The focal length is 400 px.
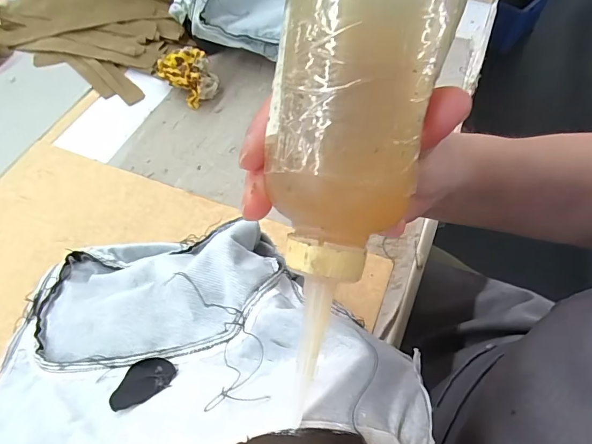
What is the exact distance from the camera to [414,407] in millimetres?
179

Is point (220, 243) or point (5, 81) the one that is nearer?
point (220, 243)

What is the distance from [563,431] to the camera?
20.0 cm

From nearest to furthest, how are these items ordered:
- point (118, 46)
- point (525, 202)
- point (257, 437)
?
point (257, 437)
point (525, 202)
point (118, 46)

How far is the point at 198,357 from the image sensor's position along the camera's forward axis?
248mm

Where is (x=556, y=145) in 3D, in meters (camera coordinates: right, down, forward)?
(0.193, -0.056, 0.298)

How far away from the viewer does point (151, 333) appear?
27.7 centimetres

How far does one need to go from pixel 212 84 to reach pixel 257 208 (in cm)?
41.0

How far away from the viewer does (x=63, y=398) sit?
25.7cm

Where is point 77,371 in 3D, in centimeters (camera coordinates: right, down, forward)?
(-14.6, 10.0, 26.9)

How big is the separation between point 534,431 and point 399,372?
82 mm

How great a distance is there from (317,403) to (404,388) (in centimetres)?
4.3

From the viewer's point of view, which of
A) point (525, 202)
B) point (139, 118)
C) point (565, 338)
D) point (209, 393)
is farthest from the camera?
point (139, 118)

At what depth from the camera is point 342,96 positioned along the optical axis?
0.125m

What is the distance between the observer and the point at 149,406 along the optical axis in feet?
0.708

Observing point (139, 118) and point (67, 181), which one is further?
point (139, 118)

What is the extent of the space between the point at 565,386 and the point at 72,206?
462mm

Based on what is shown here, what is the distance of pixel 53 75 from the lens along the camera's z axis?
569 millimetres

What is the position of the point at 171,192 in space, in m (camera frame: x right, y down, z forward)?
(-0.138, -0.033, 0.445)

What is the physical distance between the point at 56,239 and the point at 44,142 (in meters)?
0.148

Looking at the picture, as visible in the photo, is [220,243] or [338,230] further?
[220,243]

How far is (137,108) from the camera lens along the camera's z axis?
527 mm

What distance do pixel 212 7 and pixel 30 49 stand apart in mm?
293
